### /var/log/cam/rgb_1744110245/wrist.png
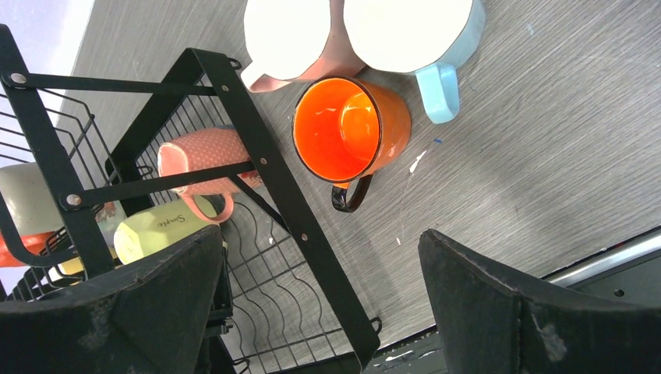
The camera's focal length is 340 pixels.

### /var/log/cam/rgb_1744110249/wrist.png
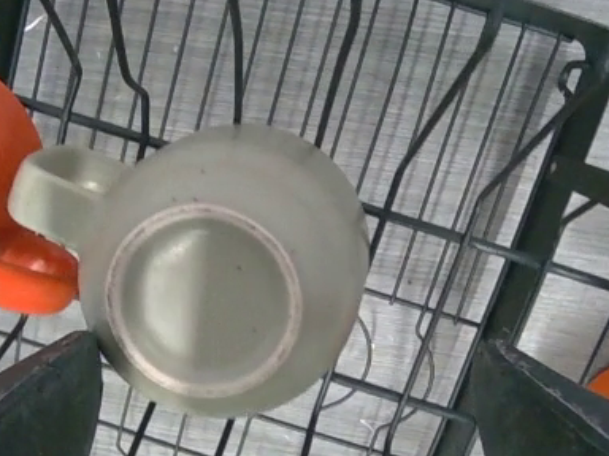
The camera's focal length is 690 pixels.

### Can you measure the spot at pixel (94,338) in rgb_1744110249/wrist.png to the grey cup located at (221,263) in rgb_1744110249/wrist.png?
3 cm

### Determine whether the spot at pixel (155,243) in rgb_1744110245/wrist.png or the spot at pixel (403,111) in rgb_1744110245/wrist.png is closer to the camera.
the spot at pixel (403,111) in rgb_1744110245/wrist.png

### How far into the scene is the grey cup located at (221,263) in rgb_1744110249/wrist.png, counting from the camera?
13 cm

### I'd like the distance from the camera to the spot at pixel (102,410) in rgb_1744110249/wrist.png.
40 cm

